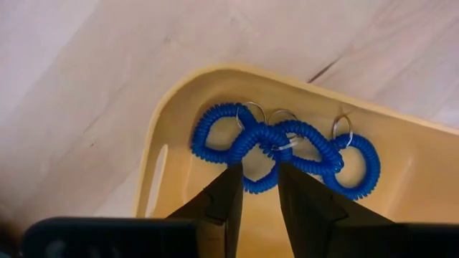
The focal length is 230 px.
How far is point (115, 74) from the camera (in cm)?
17.1
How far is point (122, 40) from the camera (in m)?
0.165
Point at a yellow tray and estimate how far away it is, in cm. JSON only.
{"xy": [414, 194], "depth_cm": 18.3}
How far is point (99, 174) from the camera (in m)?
0.192
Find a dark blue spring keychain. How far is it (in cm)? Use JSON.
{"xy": [259, 132], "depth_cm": 16.7}
